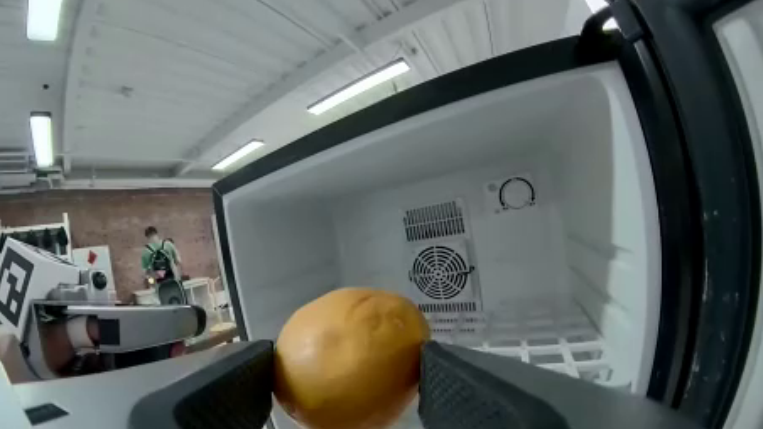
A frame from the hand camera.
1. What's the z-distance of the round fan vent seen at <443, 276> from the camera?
Close to 35.0cm.
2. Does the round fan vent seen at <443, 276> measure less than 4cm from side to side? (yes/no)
no
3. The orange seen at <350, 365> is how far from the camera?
The camera is 8.4cm from the orange seen at <350, 365>.
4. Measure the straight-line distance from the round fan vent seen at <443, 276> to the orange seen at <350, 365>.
That's roughly 30.3cm.
